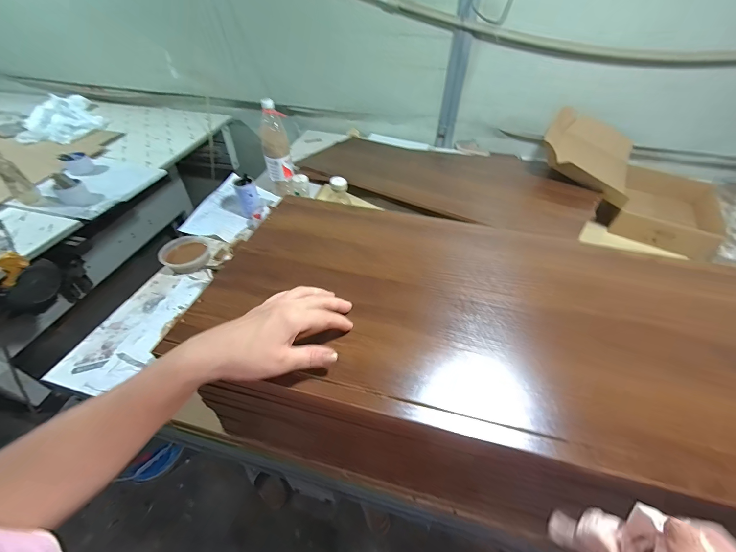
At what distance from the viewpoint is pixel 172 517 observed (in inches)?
45.42

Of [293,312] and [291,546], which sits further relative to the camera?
[291,546]

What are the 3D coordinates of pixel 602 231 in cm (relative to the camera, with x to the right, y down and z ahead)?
(76.5, -14.5, 102.5)

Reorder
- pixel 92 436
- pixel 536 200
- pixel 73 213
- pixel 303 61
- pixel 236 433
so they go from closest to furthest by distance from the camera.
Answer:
pixel 92 436
pixel 236 433
pixel 536 200
pixel 73 213
pixel 303 61

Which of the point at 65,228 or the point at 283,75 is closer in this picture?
the point at 65,228

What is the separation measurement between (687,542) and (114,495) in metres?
1.56

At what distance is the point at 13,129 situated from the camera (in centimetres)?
141.8

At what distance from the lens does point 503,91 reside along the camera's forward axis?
1.27 m

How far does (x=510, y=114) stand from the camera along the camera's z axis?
52.01 inches

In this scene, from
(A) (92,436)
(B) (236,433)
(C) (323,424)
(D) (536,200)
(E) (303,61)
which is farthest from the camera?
(E) (303,61)

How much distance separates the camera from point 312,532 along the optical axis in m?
1.10

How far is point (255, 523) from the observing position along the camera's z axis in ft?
3.81

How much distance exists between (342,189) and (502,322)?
55.1 centimetres

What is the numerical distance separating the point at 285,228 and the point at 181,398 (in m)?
0.29

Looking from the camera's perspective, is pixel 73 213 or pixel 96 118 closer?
pixel 73 213

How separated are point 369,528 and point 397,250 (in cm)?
115.5

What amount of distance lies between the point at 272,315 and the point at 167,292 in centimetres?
65.9

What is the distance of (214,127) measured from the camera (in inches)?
61.41

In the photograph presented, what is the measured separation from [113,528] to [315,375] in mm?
1357

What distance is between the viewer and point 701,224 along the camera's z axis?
102.6cm

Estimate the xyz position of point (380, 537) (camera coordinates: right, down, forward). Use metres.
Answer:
(0.047, 0.951, 1.143)

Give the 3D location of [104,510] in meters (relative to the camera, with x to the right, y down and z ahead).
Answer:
(-0.919, 0.817, 1.094)

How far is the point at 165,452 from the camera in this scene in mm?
1193
